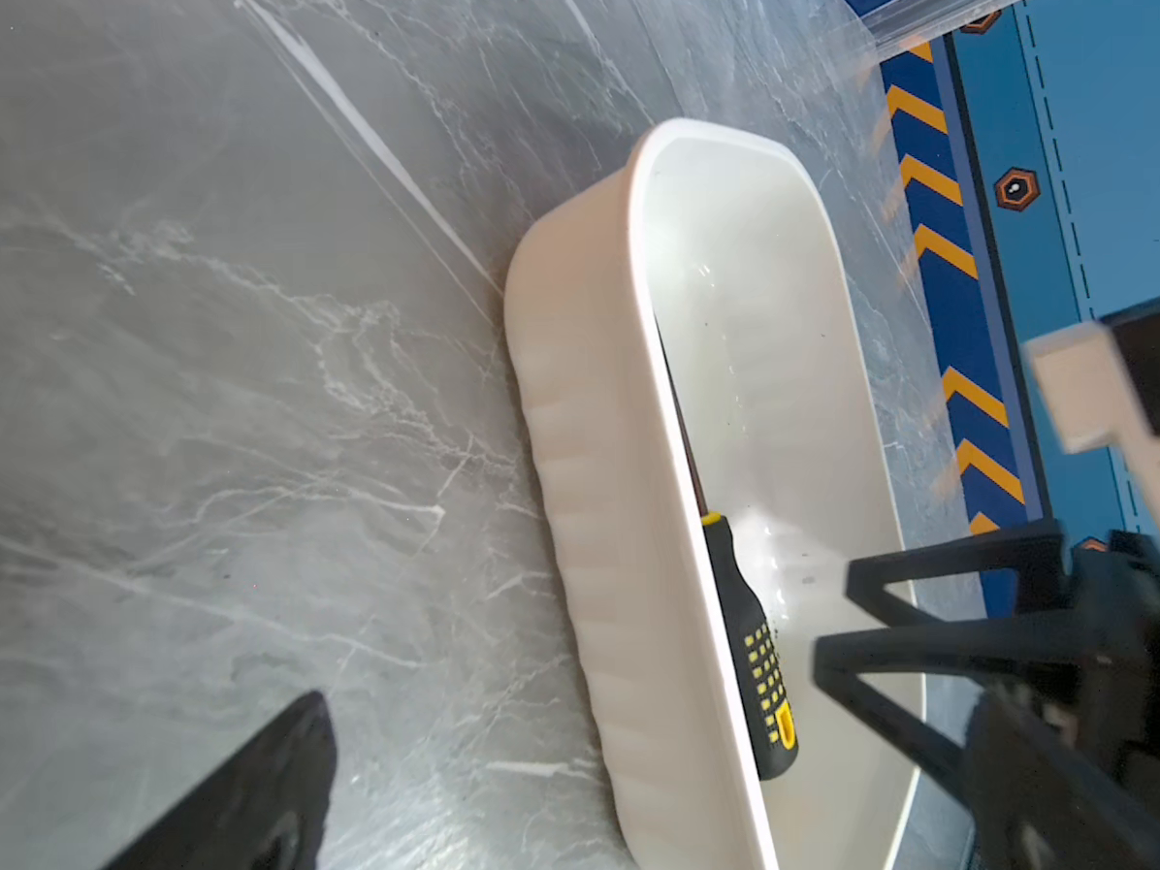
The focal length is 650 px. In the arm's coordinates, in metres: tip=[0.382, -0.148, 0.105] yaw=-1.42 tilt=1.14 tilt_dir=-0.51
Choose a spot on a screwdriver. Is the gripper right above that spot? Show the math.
Screwdriver: at (746, 622)
Spot straight below the gripper: (312, 691)
Offset right in the picture ≈ 0.151 m
Offset up in the picture ≈ 0.010 m
Picture right, in the arm's axes = (cos(yaw), sin(yaw)) = (cos(-1.42), sin(-1.42)) = (0.150, -0.989)
Picture up, in the arm's axes = (-sin(yaw), cos(yaw)) = (0.989, 0.150)
Move = offset right × picture right + offset up × picture up = 0.151 × (0.150, -0.989) + 0.010 × (0.989, 0.150) = (0.033, -0.148) m
Goal = tip + move = (0.382, -0.148) + (0.033, -0.148) = (0.415, -0.296) m
Length of the move = √(0.033² + (-0.148)²) = 0.152 m
Lined up (within 0.02 m)? 0.152 ≥ 0.02, so no
